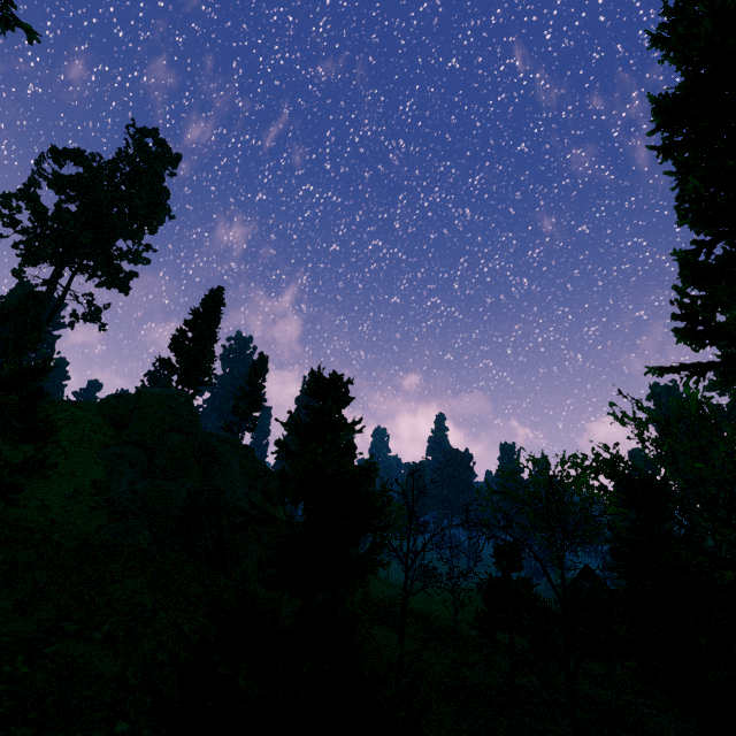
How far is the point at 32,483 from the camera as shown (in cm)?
2014

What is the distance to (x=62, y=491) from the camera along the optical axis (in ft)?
67.5

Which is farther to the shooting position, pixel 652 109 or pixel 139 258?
pixel 139 258

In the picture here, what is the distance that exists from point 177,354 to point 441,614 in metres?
35.8

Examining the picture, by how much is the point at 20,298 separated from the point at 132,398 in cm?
1246

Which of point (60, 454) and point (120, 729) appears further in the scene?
point (60, 454)

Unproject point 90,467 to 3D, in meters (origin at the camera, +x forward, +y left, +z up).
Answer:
(22.58, 17.04, -6.10)

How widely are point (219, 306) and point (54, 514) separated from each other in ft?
86.5

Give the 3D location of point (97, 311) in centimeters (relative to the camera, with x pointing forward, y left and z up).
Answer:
(4422, 3254, 684)

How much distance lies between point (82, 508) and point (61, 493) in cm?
142

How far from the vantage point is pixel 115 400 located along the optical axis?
2748cm

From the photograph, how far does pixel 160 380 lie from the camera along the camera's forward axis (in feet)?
239

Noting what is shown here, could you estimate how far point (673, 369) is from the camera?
9305 millimetres

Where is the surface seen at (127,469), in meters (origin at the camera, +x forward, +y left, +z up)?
(23.22, 15.20, -6.42)

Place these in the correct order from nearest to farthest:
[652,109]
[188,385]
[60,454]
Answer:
1. [652,109]
2. [60,454]
3. [188,385]

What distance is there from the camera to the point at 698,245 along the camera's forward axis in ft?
32.2

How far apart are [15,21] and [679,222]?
104 feet

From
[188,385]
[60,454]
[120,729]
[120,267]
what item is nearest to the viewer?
[120,729]

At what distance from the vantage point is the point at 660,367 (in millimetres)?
9547

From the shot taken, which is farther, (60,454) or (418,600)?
(418,600)

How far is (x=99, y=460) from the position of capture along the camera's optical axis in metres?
23.2

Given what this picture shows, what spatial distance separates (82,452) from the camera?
23172mm

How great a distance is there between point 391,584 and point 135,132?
232 feet
